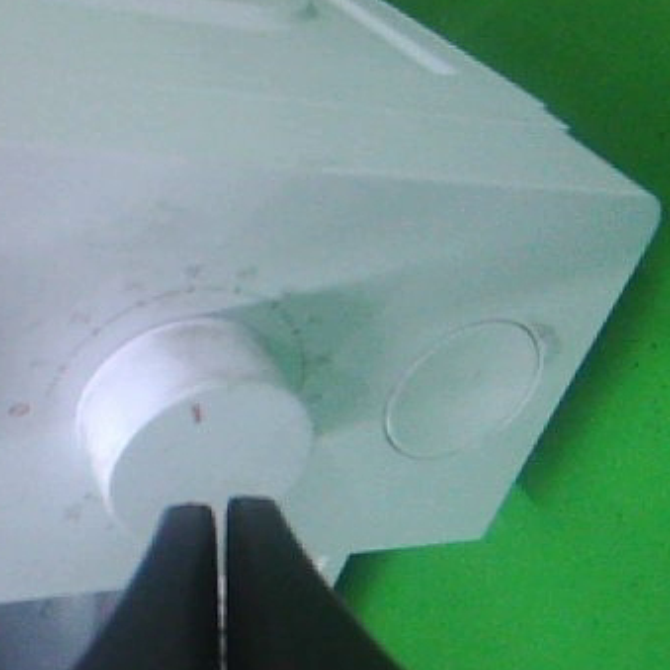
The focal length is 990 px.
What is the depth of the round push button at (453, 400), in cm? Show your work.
Real span ~ 3.4 cm
Opposite edges: (397, 450), (532, 332)
Span in pixels = sqrt((532 - 397)**2 + (450 - 332)**2) = 179 px
Distance = focal length * real span / span in pixels = 990 * 3.4 / 179 = 18.8 cm
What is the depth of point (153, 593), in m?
0.093
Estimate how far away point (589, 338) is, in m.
0.190
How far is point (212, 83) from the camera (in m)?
0.170
